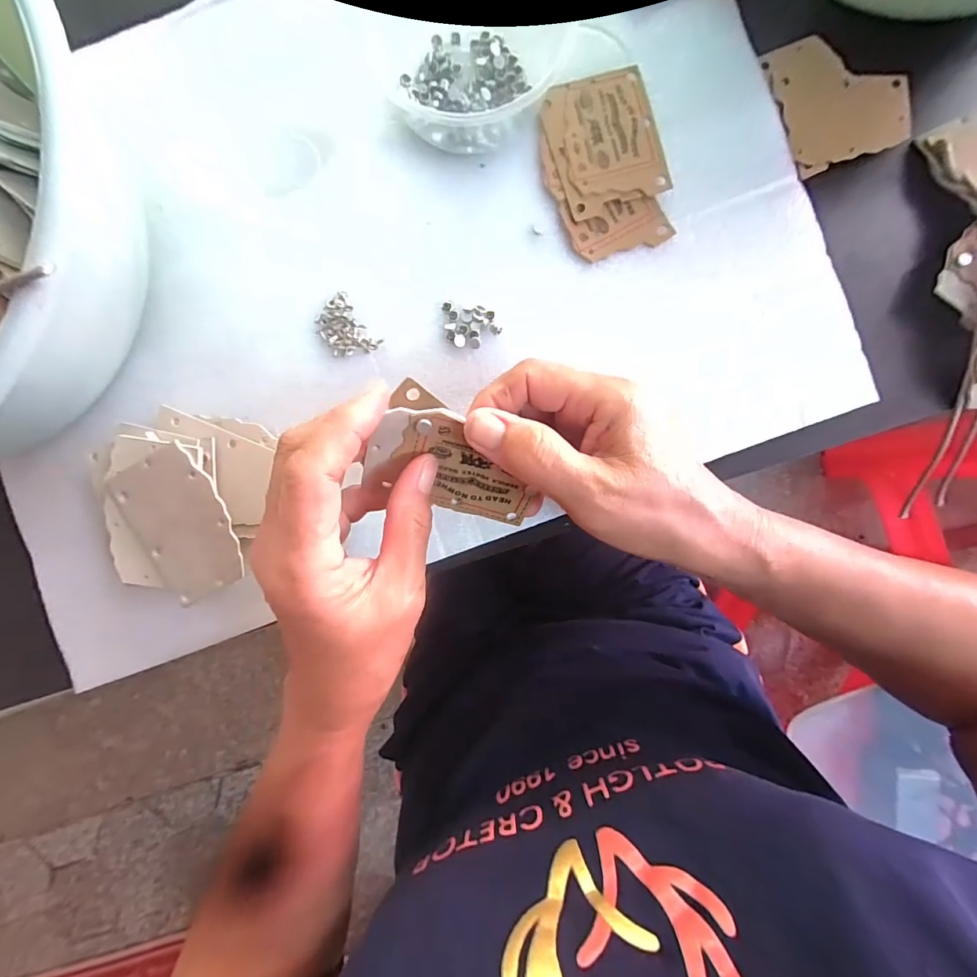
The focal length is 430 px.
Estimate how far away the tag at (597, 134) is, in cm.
25.6
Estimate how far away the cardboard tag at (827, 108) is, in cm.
26.2
